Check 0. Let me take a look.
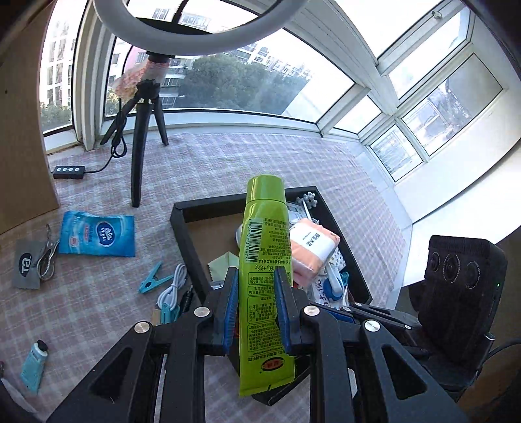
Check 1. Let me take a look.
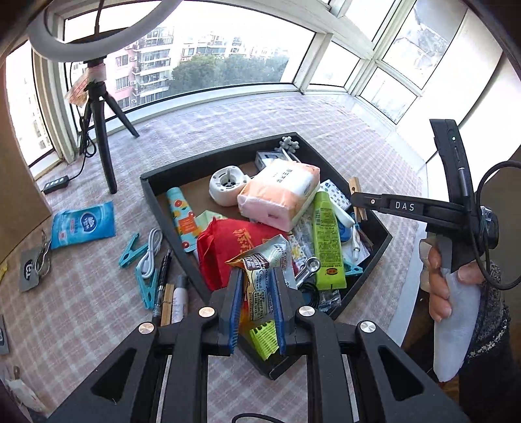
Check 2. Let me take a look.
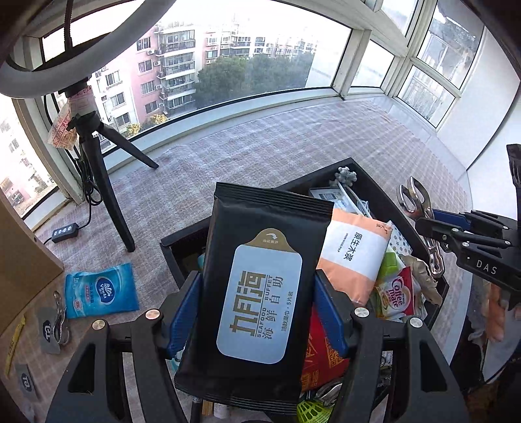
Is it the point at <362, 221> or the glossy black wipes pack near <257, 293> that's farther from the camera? point at <362, 221>
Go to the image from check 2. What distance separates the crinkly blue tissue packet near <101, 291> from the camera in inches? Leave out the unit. 7.5
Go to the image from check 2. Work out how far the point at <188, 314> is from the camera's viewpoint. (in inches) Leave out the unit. 3.3
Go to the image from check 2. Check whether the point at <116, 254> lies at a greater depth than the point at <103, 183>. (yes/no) Yes.
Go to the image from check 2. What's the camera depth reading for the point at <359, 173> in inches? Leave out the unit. 13.2
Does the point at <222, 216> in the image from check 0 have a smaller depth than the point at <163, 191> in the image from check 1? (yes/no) No.
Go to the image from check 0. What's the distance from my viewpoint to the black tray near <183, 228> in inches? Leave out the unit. 10.1
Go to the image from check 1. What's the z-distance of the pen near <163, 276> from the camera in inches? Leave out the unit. 8.9
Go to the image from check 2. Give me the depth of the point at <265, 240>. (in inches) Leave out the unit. 4.2
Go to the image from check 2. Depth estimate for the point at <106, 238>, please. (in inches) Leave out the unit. 9.3
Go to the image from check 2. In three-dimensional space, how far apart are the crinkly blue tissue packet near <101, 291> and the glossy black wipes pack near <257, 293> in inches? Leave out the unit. 9.2
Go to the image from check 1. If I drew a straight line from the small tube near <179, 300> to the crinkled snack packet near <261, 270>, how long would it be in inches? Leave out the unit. 6.0
